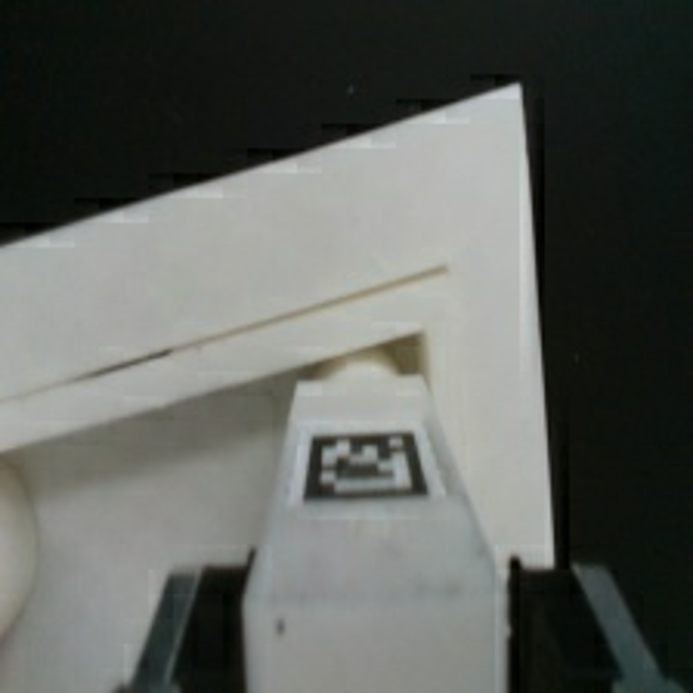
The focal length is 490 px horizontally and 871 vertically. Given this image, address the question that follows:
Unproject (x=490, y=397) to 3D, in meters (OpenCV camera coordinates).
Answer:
(0.034, 0.008, 0.119)

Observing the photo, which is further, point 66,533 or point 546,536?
point 66,533

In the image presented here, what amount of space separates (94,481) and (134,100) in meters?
0.065

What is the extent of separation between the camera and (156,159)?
14.1 centimetres

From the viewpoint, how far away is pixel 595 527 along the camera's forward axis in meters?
0.154

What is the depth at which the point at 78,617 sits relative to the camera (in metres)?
0.152

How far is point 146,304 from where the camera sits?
11.6 cm

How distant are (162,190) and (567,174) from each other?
118mm

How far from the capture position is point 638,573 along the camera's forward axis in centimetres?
15.5

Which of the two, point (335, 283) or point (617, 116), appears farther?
point (617, 116)

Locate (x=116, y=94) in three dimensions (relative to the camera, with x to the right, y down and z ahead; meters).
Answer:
(-0.067, -0.039, 0.139)

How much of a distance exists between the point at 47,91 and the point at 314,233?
85 millimetres

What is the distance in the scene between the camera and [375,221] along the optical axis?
0.377 feet

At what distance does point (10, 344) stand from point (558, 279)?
0.482 feet

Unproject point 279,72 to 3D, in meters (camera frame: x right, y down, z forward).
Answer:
(-0.020, -0.043, 0.139)

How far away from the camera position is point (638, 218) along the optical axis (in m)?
0.144

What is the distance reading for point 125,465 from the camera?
14.8cm

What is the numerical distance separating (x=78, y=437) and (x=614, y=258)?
16.2 cm

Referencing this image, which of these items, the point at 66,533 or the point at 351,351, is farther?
the point at 66,533

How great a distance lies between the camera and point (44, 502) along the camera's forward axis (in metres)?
0.149

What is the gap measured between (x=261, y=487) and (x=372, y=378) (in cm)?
4.8
